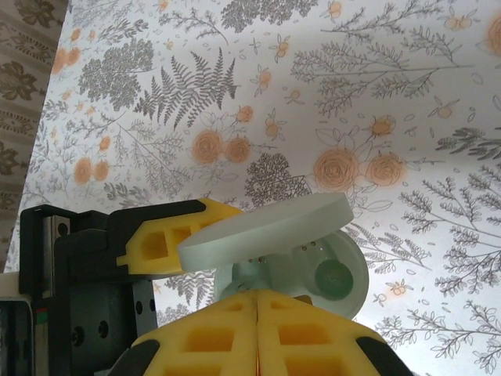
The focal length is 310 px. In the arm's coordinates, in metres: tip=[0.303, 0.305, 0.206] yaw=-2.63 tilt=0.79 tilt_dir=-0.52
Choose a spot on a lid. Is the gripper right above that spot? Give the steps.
Lid: at (280, 226)
Spot straight below the gripper: (284, 295)
Gap right in the image: about 0.013 m
Gap up in the image: about 0.023 m
Image right, in the arm's axes = (cos(yaw), sin(yaw)) = (cos(-2.63), sin(-2.63)) = (-0.872, -0.490)
Image up, in the arm's axes = (-sin(yaw), cos(yaw)) = (0.490, -0.872)
Move = gap right * image right + gap up * image up = 0.013 * (-0.872, -0.490) + 0.023 * (0.490, -0.872) = (0.000, -0.026) m
Target = tip + move = (0.303, 0.305) + (0.000, -0.026) = (0.303, 0.279) m
Length of the move = sqrt(0.000^2 + (-0.026)^2) = 0.026 m
Lined up (within 0.02 m)? 0.026 >= 0.02, so no
